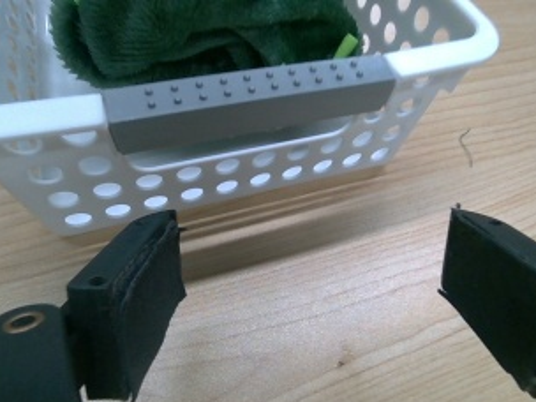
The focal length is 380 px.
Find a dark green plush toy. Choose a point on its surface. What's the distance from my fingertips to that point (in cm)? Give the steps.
Where the fingertips would meet: at (308, 233), depth ≈ 11.2 cm
Dark green plush toy: at (129, 41), depth ≈ 12.4 cm
Forward = object depth - fingertip depth = 12.4 - 11.2 = 1.2 cm
Right of the fingertips ≈ -5.7 cm
Down from the fingertips ≈ -6.2 cm
Distance = sqrt(forward^2 + right^2 + down^2) = sqrt(1.2^2 + (-5.7)^2 + (-6.2)^2) = 8.5 cm
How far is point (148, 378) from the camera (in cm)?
12.8
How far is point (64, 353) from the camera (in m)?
0.054
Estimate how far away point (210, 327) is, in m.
0.139
